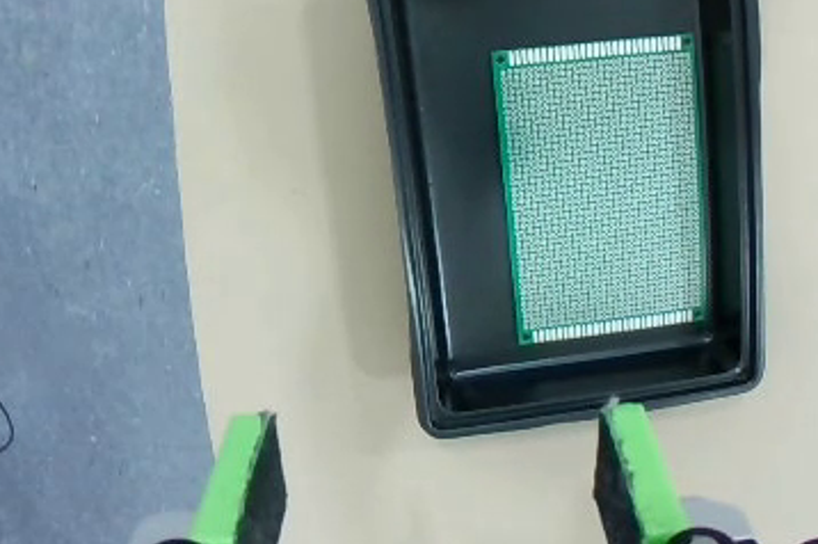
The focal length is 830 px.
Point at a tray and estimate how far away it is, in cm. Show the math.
Position in the image: (405, 161)
Edge pixels: (397, 185), (760, 140)
Apparent size = √((760 − 397)² + (185 − 140)²) = 366 px
Actual size ≈ 13.4 cm
Distance from the camera = focal length × actual size ÷ apparent size = 830 × 13.4 ÷ 366 = 30.4 cm
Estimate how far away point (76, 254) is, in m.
1.22
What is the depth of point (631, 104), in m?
0.31
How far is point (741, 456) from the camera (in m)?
0.35
